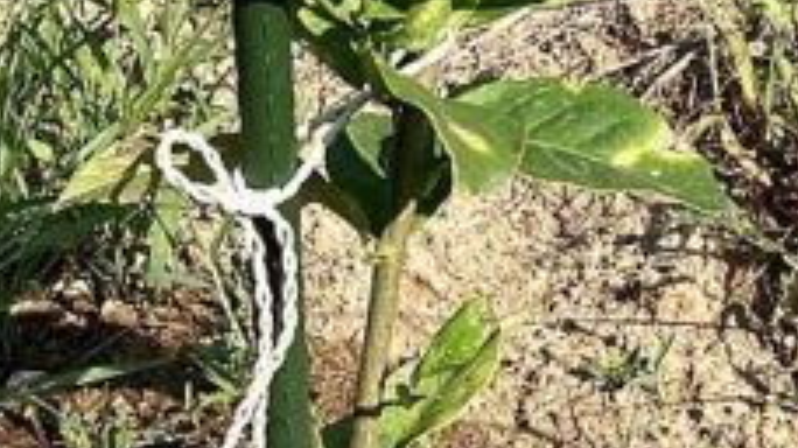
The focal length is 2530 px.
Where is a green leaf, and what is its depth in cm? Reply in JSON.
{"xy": [568, 141], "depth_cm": 69.8}
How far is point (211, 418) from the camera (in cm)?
104.8
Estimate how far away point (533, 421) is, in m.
1.053
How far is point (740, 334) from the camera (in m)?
1.081
